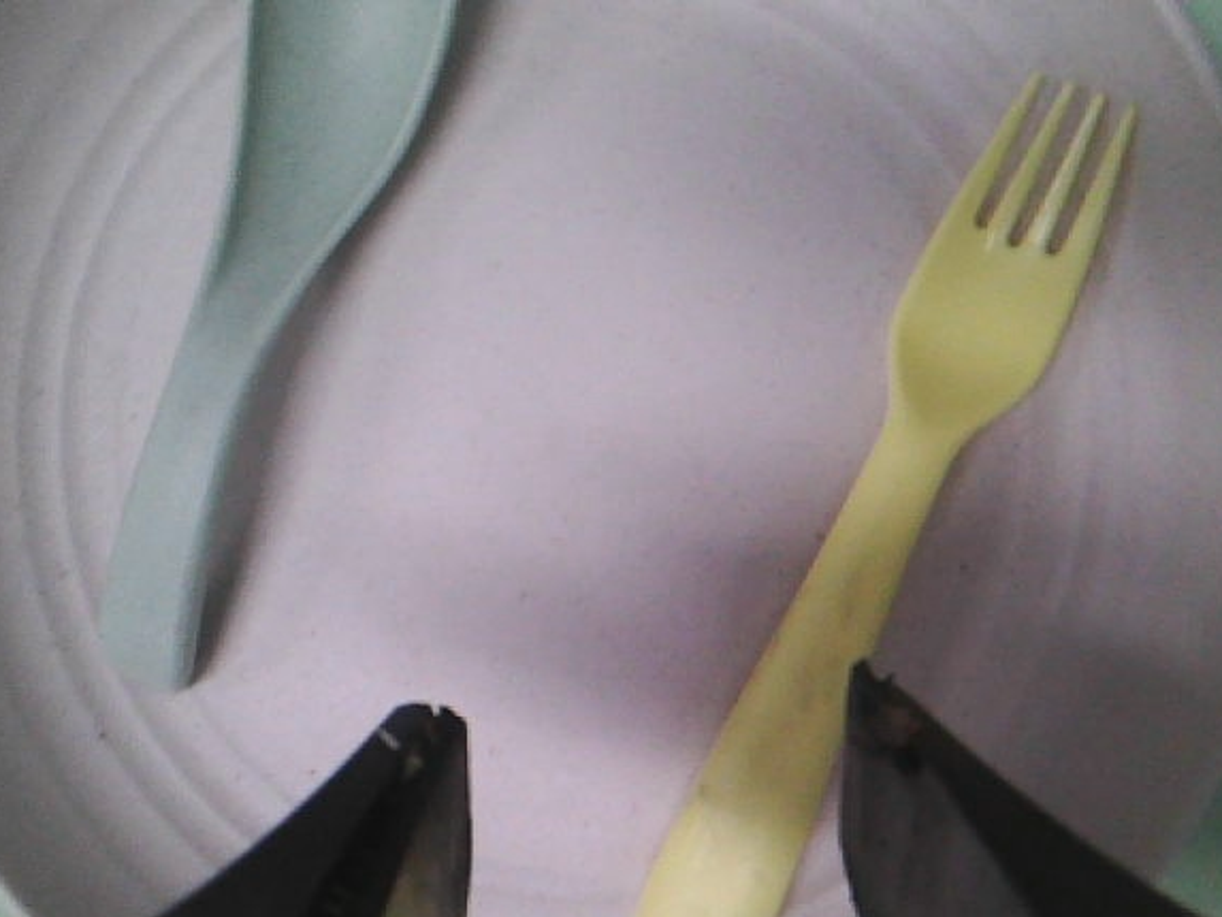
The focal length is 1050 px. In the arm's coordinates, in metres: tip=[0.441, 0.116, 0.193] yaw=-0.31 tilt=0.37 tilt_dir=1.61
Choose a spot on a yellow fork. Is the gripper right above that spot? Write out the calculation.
Yellow fork: at (992, 288)
Where the gripper would land: (702, 662)
Offset right in the picture ≈ 0.048 m
Offset up in the picture ≈ 0.060 m
Picture right, in the arm's axes = (cos(yaw), sin(yaw)) = (cos(-0.31), sin(-0.31)) = (0.952, -0.305)
Picture up, in the arm's axes = (-sin(yaw), cos(yaw)) = (0.305, 0.952)
Move = offset right * picture right + offset up * picture up = 0.048 * (0.952, -0.305) + 0.060 * (0.305, 0.952) = (0.064, 0.042) m
Target = tip + move = (0.441, 0.116) + (0.064, 0.042) = (0.505, 0.158) m
Length of the move = sqrt(0.064^2 + 0.042^2) = 0.077 m
Lined up (within 0.02 m)? 0.077 >= 0.02, so no
